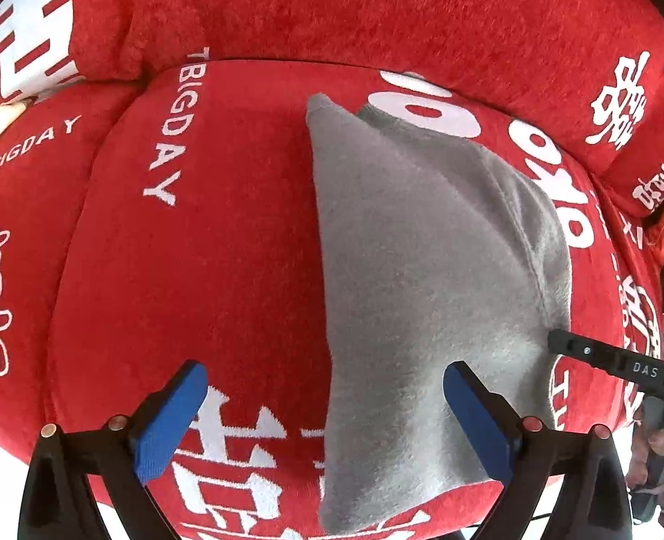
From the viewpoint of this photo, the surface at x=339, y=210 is 0.15 metres away.
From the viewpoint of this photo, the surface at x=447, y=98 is 0.26 metres away.
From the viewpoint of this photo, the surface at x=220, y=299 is 0.17 metres away.
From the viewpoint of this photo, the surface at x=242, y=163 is 0.20 metres away.
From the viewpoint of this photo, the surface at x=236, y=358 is 0.16 metres away.
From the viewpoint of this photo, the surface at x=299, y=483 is 0.14 metres away.
